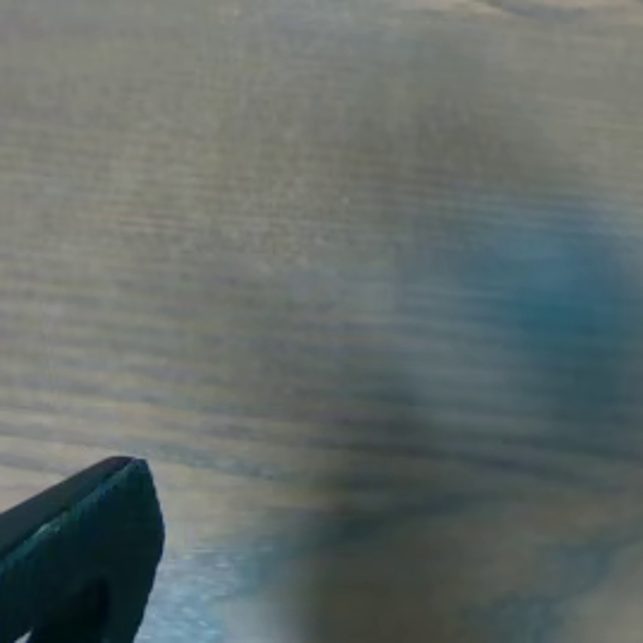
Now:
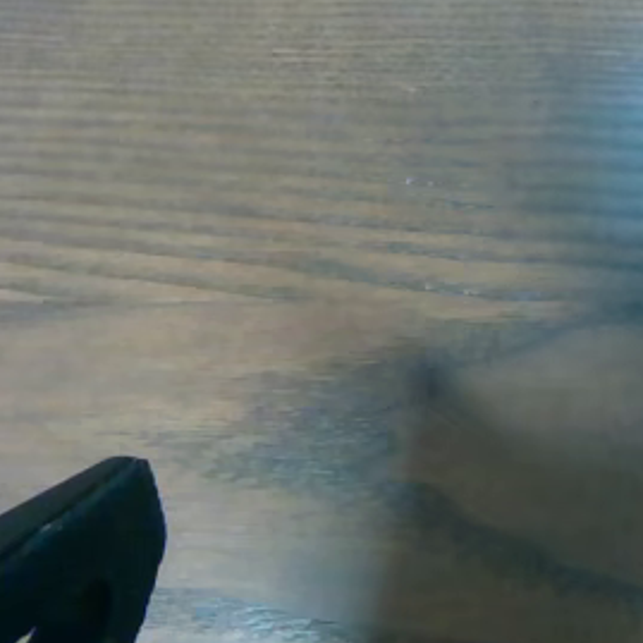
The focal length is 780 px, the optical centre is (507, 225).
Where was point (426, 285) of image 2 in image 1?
[264, 473]
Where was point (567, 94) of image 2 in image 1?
[410, 283]
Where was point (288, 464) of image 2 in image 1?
out of view
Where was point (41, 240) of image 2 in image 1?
out of view
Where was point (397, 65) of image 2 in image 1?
[251, 244]
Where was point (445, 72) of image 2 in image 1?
[297, 254]
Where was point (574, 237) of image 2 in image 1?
[406, 428]
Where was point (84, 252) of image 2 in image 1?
out of view
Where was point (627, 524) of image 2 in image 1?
out of view
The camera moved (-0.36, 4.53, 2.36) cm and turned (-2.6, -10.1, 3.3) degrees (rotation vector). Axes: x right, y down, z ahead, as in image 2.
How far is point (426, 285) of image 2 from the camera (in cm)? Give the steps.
Match in image 1: (264, 473)
Lens distortion: small
Corrected for the turn = (264, 473) rotated by (2.6, 10.1, -3.3) degrees = (423, 435)
Shift in y = 435 - 285 = 150 px
Pixels from centre = 435 - 225 = 210 px
Depth = (focal length * move down - pixels from centre * move ahead) / shift = (780 * 4.53 - 210 * 2.36) / 150 = (3533.4 - 495.6) / 150 = 3037.8 / 150 = 20.3 cm
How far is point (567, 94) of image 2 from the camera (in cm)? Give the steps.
Match in image 1: (410, 283)
Lens distortion: small
Corrected for the turn = (410, 283) rotated by (2.6, 10.1, -3.3) degrees = (550, 249)
Shift in y = 249 - 94 = 155 px
Pixels from centre = 249 - 225 = 24 px
Depth = (focal length * move down - pixels from centre * move ahead) / shift = (780 * 4.53 - 24 * 2.36) / 155 = (3533.4 - 56.64) / 155 = 3476.76 / 155 = 22.4 cm
